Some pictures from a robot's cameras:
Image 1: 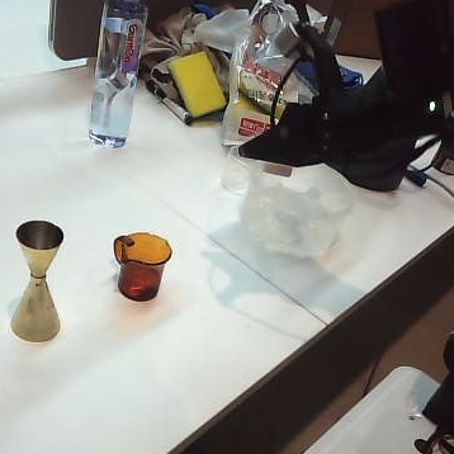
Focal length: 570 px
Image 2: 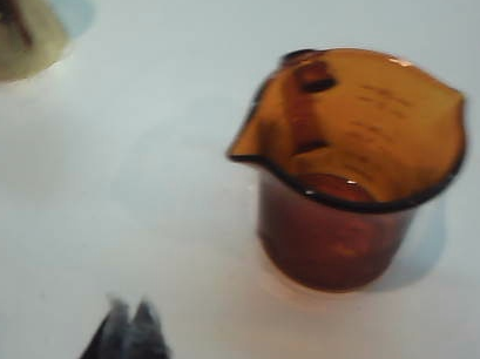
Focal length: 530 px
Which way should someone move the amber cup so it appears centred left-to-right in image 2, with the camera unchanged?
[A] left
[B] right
A
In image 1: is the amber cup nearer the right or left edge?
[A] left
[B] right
A
